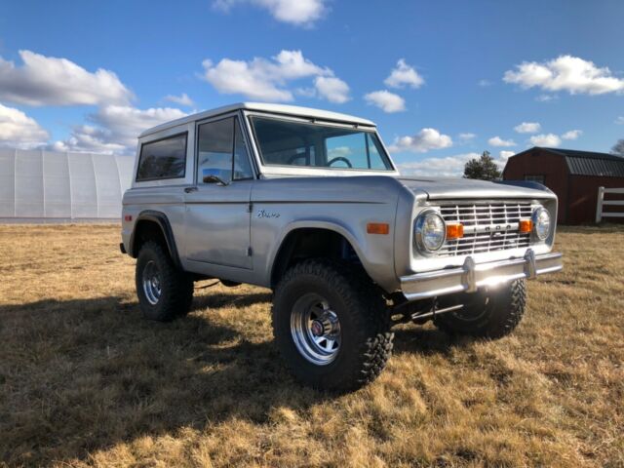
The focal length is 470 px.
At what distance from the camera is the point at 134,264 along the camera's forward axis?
9.23 metres

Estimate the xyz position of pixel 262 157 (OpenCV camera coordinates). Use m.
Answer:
(-0.40, -0.63, 3.83)

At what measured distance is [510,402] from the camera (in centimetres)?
299

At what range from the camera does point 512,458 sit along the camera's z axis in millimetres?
2340

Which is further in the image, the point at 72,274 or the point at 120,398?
the point at 72,274

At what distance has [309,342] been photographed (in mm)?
3346

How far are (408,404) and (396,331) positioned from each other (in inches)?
60.2

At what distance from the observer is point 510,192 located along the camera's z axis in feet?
10.7

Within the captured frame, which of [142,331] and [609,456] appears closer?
[609,456]

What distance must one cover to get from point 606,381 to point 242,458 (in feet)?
8.31

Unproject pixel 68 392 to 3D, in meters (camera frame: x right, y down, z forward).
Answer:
(-1.63, 1.06, 3.14)

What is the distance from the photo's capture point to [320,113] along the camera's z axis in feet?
14.4

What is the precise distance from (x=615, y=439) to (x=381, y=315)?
140cm

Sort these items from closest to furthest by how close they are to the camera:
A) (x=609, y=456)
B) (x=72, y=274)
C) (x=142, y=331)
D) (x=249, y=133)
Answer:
1. (x=609, y=456)
2. (x=249, y=133)
3. (x=142, y=331)
4. (x=72, y=274)

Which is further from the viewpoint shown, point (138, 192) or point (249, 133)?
point (138, 192)

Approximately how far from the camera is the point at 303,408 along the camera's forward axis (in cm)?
296

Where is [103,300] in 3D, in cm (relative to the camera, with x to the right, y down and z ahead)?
(-264, 85, 594)

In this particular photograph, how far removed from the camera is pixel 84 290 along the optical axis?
662cm

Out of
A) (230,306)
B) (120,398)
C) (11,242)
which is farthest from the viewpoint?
(11,242)

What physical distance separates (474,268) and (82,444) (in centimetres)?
244

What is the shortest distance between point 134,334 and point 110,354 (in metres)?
0.61

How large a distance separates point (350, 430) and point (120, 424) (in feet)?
4.40

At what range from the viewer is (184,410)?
294 centimetres
